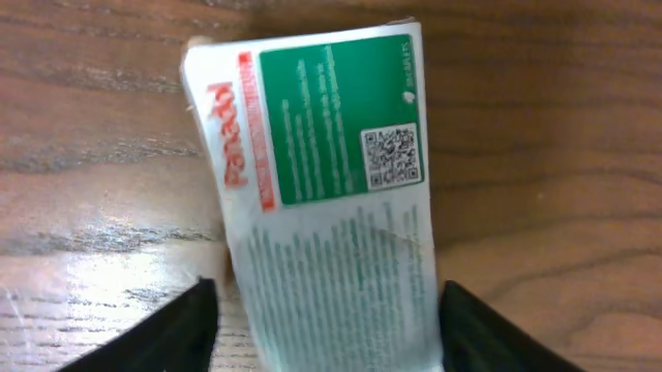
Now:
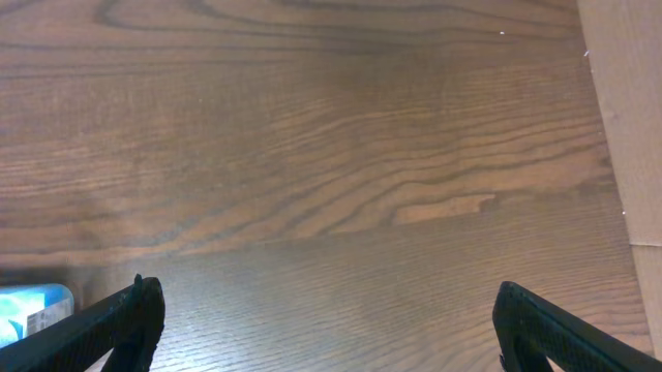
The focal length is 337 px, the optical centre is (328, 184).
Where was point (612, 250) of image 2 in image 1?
out of view
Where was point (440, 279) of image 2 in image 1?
out of view
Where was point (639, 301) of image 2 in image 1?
out of view
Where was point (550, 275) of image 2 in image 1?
out of view
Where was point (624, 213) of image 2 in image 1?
out of view
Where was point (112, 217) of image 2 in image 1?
out of view
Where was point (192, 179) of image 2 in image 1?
out of view
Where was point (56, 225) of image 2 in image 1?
out of view
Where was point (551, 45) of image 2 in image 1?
out of view
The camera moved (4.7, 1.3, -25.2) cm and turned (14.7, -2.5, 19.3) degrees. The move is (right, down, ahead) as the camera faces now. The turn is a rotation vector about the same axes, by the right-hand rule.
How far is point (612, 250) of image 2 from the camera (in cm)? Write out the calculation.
In image 1: out of view, so can't triangulate
Depth ≈ 37.6 cm
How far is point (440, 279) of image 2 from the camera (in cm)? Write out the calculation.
In image 1: out of view, so can't triangulate
Depth ≈ 35.3 cm
